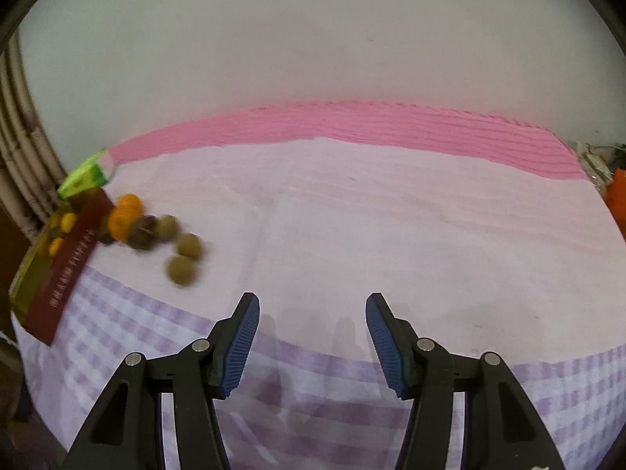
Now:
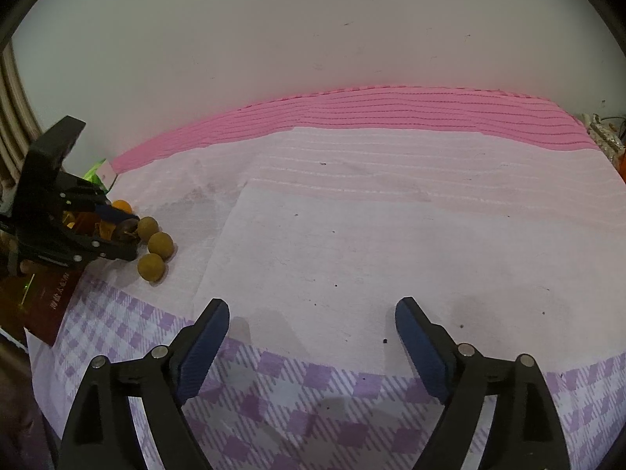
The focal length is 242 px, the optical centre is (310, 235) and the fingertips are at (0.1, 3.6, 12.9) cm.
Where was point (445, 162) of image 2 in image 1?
[459, 185]
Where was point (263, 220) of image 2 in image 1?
[293, 227]
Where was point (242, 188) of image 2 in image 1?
[269, 193]
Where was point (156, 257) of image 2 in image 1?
[186, 260]
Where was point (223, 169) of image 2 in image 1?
[246, 172]
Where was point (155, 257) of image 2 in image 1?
[186, 259]
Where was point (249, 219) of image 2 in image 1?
[279, 225]
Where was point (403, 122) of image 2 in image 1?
[420, 142]
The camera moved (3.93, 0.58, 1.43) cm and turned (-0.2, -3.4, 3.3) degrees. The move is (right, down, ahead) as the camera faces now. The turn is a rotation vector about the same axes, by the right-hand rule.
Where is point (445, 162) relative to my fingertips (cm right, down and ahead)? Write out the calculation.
Match in image 1: (459, 185)
Lens distortion: too large to triangulate
Estimated depth ≈ 18.7 cm
Right of the camera ≈ 12.1 cm
Down from the camera ≈ -6.6 cm
Offset = (right, down, depth) - fingertips = (12.1, -6.6, 18.7) - (0.1, 3.6, 12.9) = (12.0, -10.2, 5.8) cm
Between the fingers? no
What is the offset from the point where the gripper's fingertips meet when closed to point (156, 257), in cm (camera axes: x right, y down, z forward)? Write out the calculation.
Match in image 1: (186, 260)
Lens distortion: too large to triangulate
Estimated depth ≈ 17.4 cm
Right of the camera ≈ -13.1 cm
Down from the camera ≈ 1.9 cm
Offset = (right, down, depth) - fingertips = (-13.1, 1.9, 17.4) - (0.1, 3.6, 12.9) = (-13.2, -1.7, 4.5) cm
Between the fingers? no
